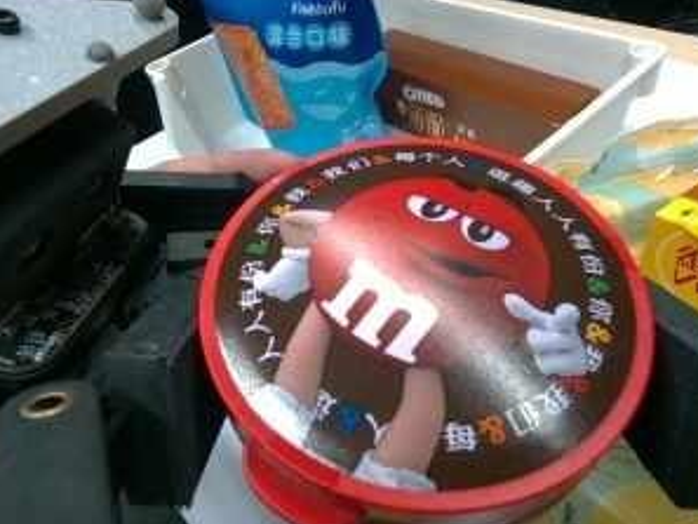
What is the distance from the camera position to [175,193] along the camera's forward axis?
0.137 m

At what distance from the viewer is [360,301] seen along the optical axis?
0.072m

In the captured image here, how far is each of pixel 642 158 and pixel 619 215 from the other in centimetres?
5.5

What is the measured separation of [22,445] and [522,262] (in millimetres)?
68

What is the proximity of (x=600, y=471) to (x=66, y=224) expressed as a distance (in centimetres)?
15.1

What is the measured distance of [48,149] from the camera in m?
0.088

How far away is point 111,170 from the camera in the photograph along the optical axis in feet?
0.336

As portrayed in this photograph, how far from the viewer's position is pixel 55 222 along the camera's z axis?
0.091m

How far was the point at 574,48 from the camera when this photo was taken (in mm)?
309

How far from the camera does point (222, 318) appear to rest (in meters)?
0.072

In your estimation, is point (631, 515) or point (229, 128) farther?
point (229, 128)

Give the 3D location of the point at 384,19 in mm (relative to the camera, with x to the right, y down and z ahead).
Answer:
(30, -202, 423)

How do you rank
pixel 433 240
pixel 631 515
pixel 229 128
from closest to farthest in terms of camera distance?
pixel 433 240
pixel 631 515
pixel 229 128

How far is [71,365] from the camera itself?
10.8cm

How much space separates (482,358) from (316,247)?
0.096ft

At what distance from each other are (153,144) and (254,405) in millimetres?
446

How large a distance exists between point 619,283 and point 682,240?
0.101 m

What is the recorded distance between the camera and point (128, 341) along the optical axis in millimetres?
69

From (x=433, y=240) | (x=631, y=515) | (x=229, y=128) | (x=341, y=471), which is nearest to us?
(x=341, y=471)

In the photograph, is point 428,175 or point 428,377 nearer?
point 428,377

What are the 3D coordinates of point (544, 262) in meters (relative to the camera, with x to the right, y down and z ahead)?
(0.030, 0.000, 0.077)

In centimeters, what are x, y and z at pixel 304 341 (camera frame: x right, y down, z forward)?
(-0.6, 1.1, 6.9)

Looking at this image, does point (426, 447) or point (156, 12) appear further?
point (156, 12)
